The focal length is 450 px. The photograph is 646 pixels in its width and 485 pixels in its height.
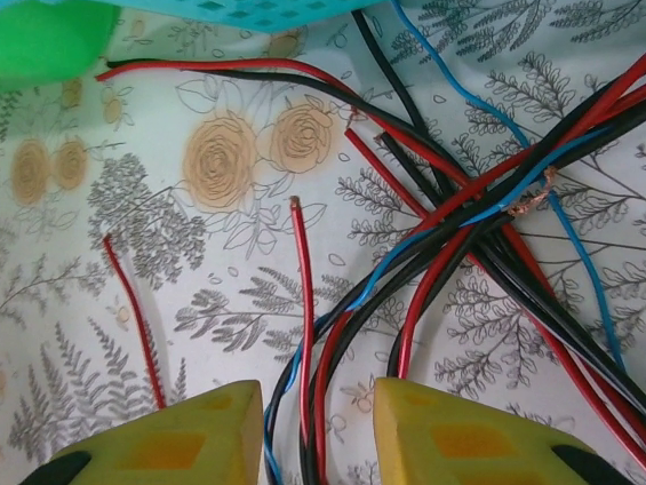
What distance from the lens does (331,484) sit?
16.2 cm

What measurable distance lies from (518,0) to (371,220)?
0.266 feet

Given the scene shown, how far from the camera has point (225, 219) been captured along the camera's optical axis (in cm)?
18.6

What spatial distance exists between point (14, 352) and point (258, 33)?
0.235 m

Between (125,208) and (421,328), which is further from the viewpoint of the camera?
(125,208)

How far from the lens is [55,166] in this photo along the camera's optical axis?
0.245 m

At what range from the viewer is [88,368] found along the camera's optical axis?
8.98 inches

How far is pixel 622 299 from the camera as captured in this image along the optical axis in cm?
12.1

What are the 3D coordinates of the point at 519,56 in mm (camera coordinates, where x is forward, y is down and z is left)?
(133, -56, -59)

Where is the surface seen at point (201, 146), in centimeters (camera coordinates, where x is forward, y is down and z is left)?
(19.3, -4.2, 5.3)

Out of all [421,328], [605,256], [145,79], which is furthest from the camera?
[145,79]

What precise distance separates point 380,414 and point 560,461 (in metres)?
0.034

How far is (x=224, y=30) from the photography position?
187 millimetres

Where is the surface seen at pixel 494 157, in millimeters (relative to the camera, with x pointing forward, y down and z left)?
(136, -26, -52)

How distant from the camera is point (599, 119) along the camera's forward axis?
11.3cm

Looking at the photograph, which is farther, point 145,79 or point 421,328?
point 145,79

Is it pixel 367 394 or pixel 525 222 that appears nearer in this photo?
pixel 525 222

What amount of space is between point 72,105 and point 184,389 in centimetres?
16.5

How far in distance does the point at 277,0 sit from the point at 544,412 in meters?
0.145

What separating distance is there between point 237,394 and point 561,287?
0.314ft

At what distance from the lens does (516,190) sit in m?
0.116

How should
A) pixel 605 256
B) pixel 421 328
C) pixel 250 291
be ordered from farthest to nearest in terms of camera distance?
pixel 250 291
pixel 421 328
pixel 605 256

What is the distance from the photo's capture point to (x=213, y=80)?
19.1 cm
